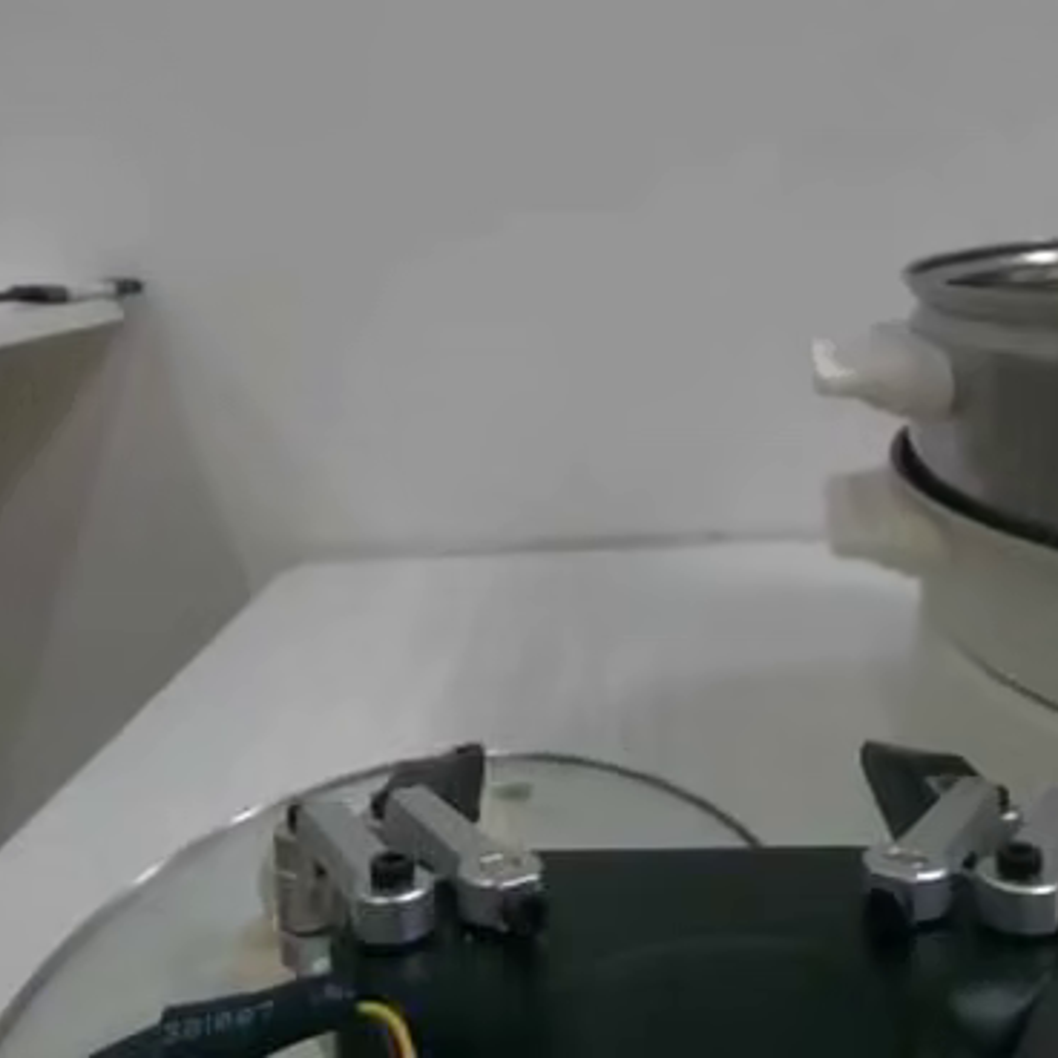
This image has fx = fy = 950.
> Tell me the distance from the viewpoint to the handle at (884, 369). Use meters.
0.326 meters.
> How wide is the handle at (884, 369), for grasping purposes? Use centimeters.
4.7 centimeters.
